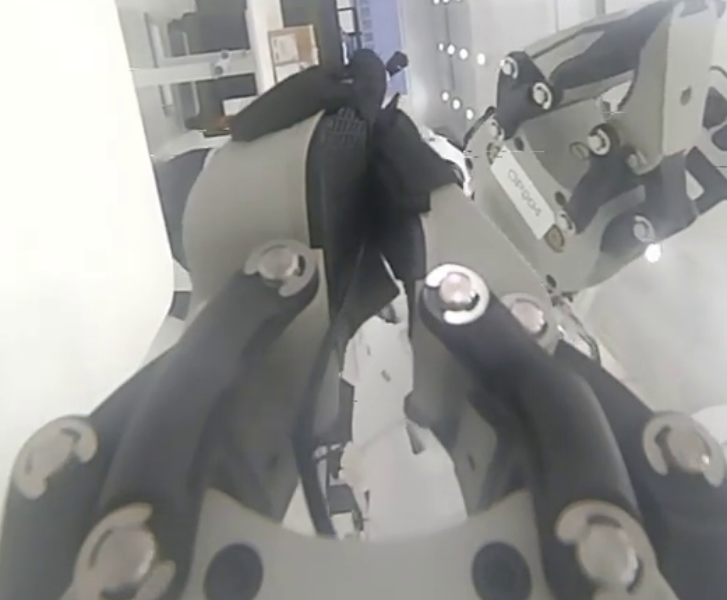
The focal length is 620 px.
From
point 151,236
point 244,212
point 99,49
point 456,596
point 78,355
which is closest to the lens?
point 456,596

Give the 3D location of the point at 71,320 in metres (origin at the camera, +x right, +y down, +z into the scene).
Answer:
(-0.236, 0.007, 0.537)

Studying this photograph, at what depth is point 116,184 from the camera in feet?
2.08

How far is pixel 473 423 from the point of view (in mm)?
92

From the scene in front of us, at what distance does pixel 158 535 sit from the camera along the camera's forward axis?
0.07m

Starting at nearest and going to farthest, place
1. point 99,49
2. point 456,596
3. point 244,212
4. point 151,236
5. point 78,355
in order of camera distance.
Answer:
point 456,596, point 244,212, point 78,355, point 99,49, point 151,236

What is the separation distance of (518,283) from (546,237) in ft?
0.40

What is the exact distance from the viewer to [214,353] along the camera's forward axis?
8.9cm

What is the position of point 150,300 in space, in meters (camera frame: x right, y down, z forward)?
(-0.233, -0.011, 0.715)

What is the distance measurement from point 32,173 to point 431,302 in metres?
0.48

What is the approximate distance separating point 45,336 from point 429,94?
6075 mm

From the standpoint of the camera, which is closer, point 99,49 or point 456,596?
point 456,596

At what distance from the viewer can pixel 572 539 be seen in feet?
0.23

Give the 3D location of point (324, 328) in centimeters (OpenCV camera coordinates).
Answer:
(-0.6, 0.3, 10.1)

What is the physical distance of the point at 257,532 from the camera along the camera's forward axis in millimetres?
74

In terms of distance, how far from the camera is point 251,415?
92 millimetres

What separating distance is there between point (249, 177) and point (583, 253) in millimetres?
136

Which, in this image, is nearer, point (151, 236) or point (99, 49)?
point (99, 49)

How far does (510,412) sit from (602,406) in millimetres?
12

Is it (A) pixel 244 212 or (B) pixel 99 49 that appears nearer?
(A) pixel 244 212

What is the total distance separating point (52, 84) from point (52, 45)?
3.7 cm

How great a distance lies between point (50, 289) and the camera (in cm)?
50.4

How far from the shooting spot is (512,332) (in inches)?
3.45
